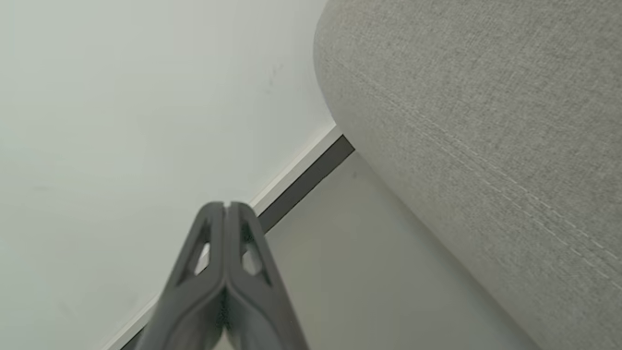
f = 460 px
(1) What distance is there between point (281, 38) and point (379, 161)?
a. 382 mm
b. 790 mm
Solution: a. 382 mm
(2) Estimate the camera's range to point (237, 171).
a. 352 mm
b. 763 mm
Solution: b. 763 mm
(3) For this image, is point (123, 18) less than 200 mm away from the camera?
a. Yes
b. No
Solution: b. No
(4) Quick one: depth of point (379, 161)?
a. 186 mm
b. 361 mm
c. 1352 mm
d. 698 mm
Solution: b. 361 mm
(5) What's the depth to point (416, 140)?
a. 2052 mm
b. 1070 mm
c. 558 mm
d. 291 mm
Solution: d. 291 mm
(6) Depth to point (493, 67), please.
a. 246 mm
b. 116 mm
Solution: a. 246 mm
(7) Nearer to camera: point (281, 38), or point (615, 143)?
a. point (281, 38)
b. point (615, 143)
Solution: b. point (615, 143)
(8) Taking depth into account, what's the distance between point (493, 67) and point (237, 171)?
a. 275 mm
b. 563 mm
Solution: b. 563 mm
